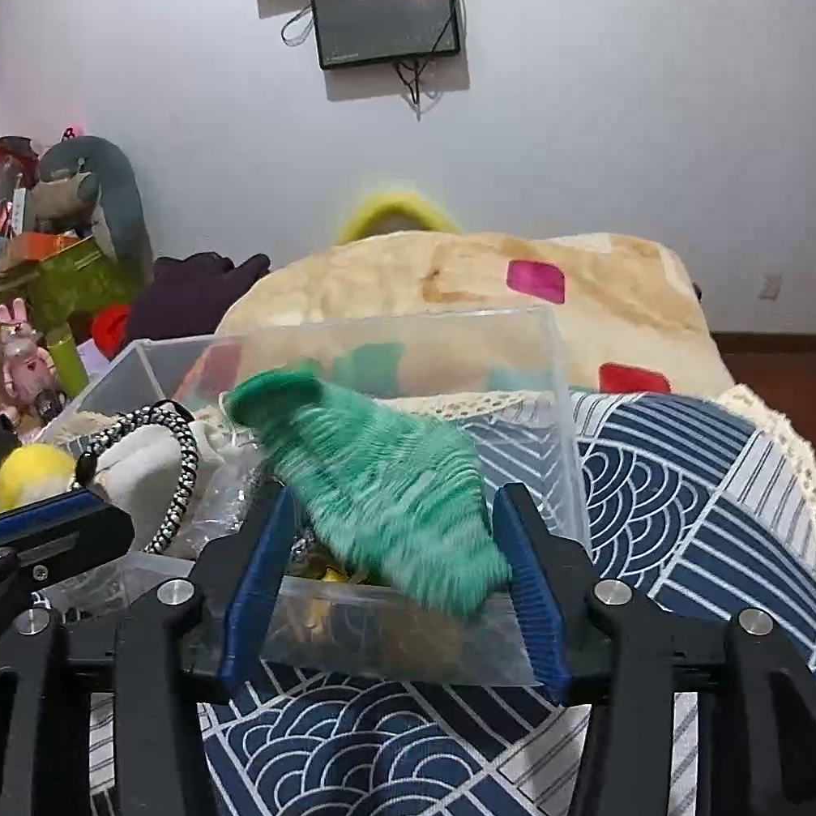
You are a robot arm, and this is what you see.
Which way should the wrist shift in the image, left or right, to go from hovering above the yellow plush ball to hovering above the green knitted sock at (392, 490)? right
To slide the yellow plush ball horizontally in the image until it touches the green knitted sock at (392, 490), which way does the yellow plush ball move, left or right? right
